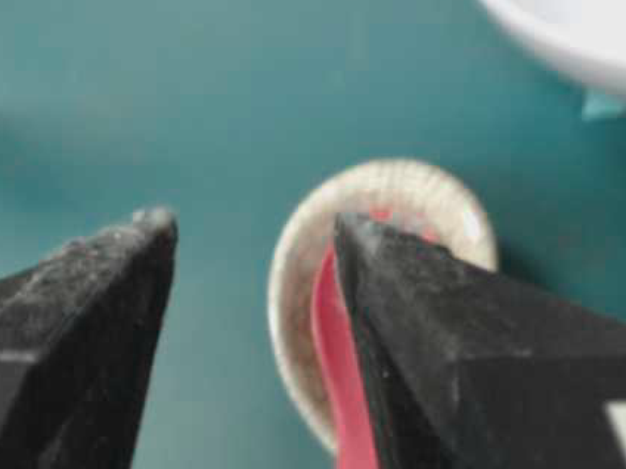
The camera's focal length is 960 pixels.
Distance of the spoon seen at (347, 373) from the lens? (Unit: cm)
25.7 cm
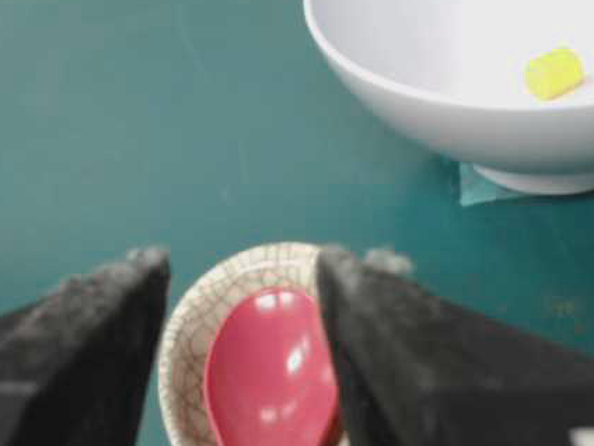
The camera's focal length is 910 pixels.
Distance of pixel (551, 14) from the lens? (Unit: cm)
34.1 cm
